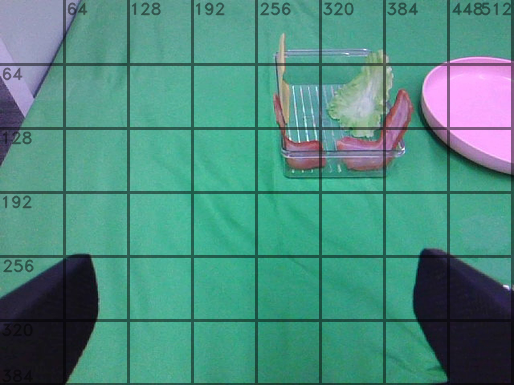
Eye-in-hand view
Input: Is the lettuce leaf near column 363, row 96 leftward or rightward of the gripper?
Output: Right.
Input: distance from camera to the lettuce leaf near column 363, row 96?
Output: 0.518 metres.
